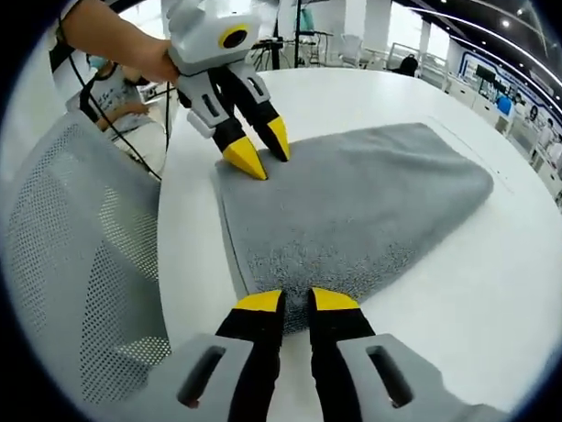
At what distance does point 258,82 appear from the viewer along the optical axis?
176 mm

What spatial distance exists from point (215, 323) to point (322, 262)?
9.1 centimetres

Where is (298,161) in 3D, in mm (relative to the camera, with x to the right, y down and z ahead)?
(19, -54, 205)

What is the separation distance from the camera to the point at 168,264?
0.148m

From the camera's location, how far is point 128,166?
180 mm

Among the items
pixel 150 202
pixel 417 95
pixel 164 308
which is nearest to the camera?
pixel 164 308

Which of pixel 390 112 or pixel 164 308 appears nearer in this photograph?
pixel 164 308

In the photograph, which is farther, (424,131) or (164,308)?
(424,131)

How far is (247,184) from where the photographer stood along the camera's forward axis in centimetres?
18.8

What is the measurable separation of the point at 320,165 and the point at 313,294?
0.138 metres

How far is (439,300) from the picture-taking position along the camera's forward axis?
109mm

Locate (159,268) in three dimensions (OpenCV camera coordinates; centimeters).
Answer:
(-11.0, 5.3, 14.6)

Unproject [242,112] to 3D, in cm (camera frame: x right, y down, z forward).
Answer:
(-4.5, -11.3, 20.0)

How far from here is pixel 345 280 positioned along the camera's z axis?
0.127 m

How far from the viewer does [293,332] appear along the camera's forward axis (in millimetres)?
111

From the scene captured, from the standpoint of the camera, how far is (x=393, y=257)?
13.3cm

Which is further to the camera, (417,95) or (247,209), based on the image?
(417,95)

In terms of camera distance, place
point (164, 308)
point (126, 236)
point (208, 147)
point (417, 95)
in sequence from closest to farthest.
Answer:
point (164, 308) → point (126, 236) → point (208, 147) → point (417, 95)

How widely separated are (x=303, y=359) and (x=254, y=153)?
0.174 m

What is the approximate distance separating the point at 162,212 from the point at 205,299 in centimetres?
11.1

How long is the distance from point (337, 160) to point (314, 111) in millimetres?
156

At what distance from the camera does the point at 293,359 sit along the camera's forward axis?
0.333ft

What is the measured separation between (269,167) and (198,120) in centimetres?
8.8
